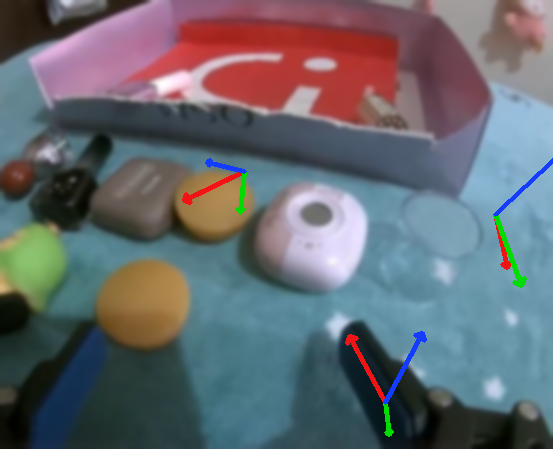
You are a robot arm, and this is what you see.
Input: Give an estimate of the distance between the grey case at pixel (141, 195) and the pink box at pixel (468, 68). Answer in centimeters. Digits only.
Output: 21.4
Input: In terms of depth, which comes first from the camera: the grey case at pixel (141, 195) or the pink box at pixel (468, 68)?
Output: grey case
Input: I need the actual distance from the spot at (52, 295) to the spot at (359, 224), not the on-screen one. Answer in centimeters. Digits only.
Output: 14.5
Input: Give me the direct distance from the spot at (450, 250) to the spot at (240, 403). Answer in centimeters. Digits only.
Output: 9.6
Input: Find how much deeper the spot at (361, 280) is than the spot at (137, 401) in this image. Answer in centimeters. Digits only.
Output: 4.2
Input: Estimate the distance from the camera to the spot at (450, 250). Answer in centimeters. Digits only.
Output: 12.2
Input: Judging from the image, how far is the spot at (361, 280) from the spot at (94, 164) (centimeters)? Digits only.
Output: 16.8
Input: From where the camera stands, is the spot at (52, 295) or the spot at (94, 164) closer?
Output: spot at (52, 295)
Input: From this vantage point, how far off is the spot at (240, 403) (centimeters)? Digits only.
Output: 11.1
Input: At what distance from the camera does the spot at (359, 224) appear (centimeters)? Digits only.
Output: 14.6
